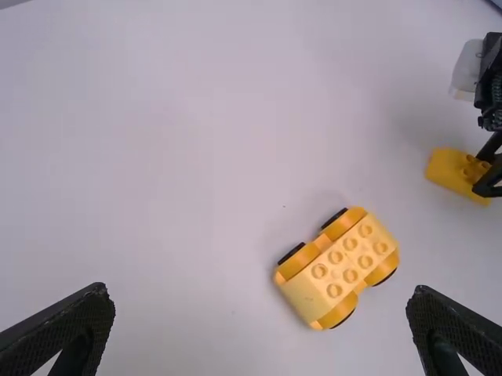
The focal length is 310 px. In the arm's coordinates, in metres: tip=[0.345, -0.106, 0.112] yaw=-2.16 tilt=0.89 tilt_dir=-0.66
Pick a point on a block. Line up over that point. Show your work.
Block: at (456, 170)
Spot straight below the gripper: (240, 318)
Error right in the image ≈ 0.195 m
Error up in the image ≈ 0.126 m
Image right, in the arm's axes = (cos(yaw), sin(yaw)) = (cos(-2.16), sin(-2.16)) = (-0.556, -0.831)
Image up, in the arm's axes = (-sin(yaw), cos(yaw)) = (0.831, -0.556)
Move = error right × image right + error up × image up = 0.195 × (-0.556, -0.831) + 0.126 × (0.831, -0.556) = (-0.004, -0.232) m
New position = tip + move = (0.345, -0.106) + (-0.004, -0.232) = (0.341, -0.338) m
Length of the move = √((-0.004)² + (-0.232)²) = 0.232 m
Lined up already (within 0.02 m)? 0.232 ≥ 0.02, so no
